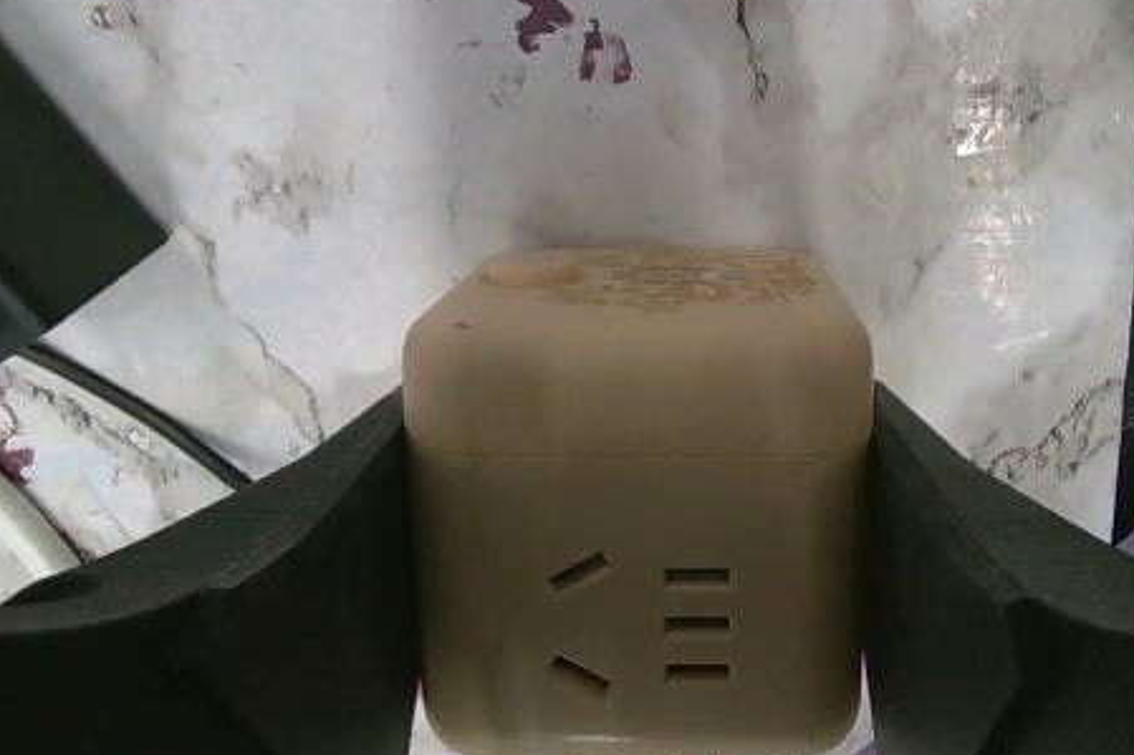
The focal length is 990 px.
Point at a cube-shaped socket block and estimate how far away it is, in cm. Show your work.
Pixel: (635, 516)
Edge pixels: (415, 505), (865, 505)
Apparent span = 865 - 415 = 450 px
Actual span ~ 5.3 cm
Depth = focal length * actual span / apparent span = 990 * 5.3 / 450 = 11.7 cm
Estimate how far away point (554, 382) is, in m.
0.11
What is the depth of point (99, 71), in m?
0.16
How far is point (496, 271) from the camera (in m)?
0.14
